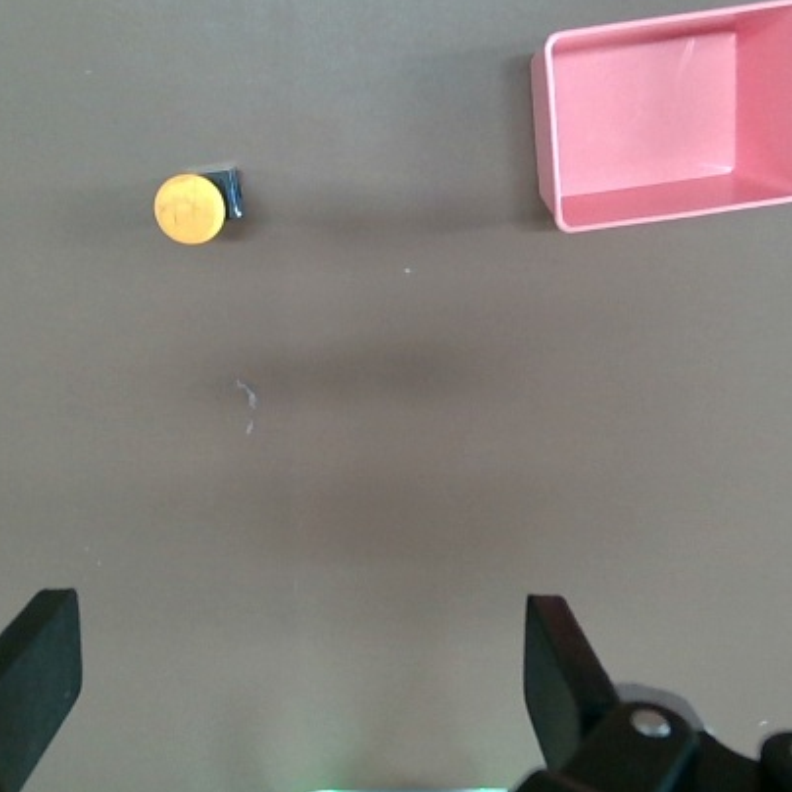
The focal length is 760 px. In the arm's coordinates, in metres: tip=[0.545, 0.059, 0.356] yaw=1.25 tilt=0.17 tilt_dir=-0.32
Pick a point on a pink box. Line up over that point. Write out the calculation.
Pink box: pixel (675, 114)
Where the gripper would land: (337, 275)
Offset right in the picture ≈ 0.219 m
Offset up in the picture ≈ 0.103 m
Picture right, in the arm's axes = (cos(yaw), sin(yaw)) = (cos(1.25), sin(1.25)) = (0.315, 0.949)
Picture up, in the arm's axes = (-sin(yaw), cos(yaw)) = (-0.949, 0.315)
Move = offset right × picture right + offset up × picture up = 0.219 × (0.315, 0.949) + 0.103 × (-0.949, 0.315) = (-0.029, 0.240) m
Goal = tip + move = (0.545, 0.059) + (-0.029, 0.240) = (0.516, 0.299) m
Length of the move = √((-0.029)² + 0.240²) = 0.242 m
Lined up before moving (within 0.02 m)? 0.242 ≥ 0.02, so no
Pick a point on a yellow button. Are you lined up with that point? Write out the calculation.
Yellow button: pixel (187, 202)
Where the gripper would land: (337, 275)
Offset right in the picture ≈ -0.081 m
Offset up in the picture ≈ 0.059 m
Picture right, in the arm's axes = (cos(yaw), sin(yaw)) = (cos(1.25), sin(1.25)) = (0.315, 0.949)
Picture up, in the arm's axes = (-sin(yaw), cos(yaw)) = (-0.949, 0.315)
Move = offset right × picture right + offset up × picture up = -0.081 × (0.315, 0.949) + 0.059 × (-0.949, 0.315) = (-0.082, -0.058) m
Goal = tip + move = (0.545, 0.059) + (-0.082, -0.058) = (0.463, 0.001) m
Length of the move = √((-0.082)² + (-0.058)²) = 0.100 m
Lined up (within 0.02 m)? 0.100 ≥ 0.02, so no
